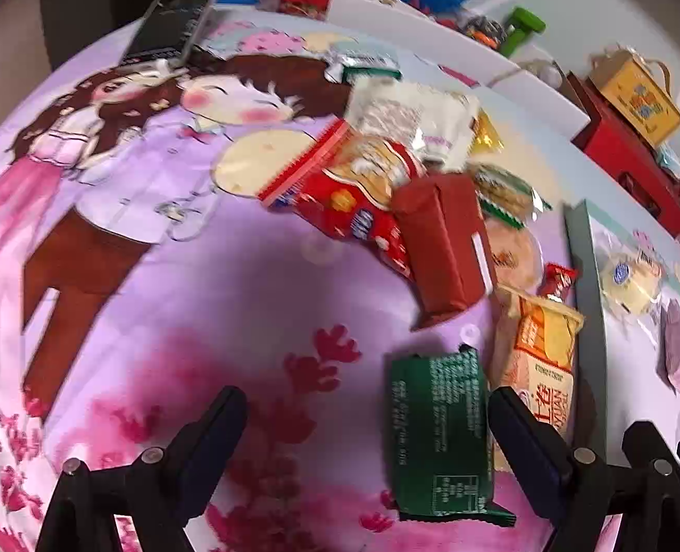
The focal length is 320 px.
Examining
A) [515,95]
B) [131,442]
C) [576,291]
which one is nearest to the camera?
[131,442]

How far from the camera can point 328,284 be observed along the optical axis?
155 millimetres

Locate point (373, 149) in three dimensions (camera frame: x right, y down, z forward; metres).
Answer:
(0.015, -0.060, 0.141)

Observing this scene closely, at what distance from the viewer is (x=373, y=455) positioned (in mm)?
123

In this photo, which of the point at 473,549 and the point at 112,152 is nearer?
the point at 473,549

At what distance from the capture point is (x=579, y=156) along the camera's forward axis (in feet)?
1.030

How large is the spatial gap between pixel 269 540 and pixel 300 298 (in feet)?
0.368

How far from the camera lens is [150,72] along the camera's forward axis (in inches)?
8.04

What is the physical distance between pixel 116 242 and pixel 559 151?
0.427 m

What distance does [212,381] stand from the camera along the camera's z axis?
0.406 feet

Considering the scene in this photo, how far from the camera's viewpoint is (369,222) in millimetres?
146

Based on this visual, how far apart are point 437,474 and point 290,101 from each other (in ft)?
0.800

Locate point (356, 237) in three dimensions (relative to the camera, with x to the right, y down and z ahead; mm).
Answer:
(8, -19, 155)

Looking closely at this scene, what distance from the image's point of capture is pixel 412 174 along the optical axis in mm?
145

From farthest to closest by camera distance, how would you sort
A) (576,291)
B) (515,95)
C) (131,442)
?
(515,95)
(576,291)
(131,442)

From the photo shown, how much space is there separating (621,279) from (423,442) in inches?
7.88

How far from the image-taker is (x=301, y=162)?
0.155 m

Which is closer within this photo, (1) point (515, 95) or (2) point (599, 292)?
(2) point (599, 292)

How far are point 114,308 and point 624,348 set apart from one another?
35.3 cm

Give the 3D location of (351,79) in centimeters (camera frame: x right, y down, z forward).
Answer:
(0.6, -16.9, 23.6)

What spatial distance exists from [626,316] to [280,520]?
1.014 feet

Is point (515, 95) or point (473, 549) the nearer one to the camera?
point (473, 549)

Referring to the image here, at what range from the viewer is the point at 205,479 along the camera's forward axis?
7.1 cm
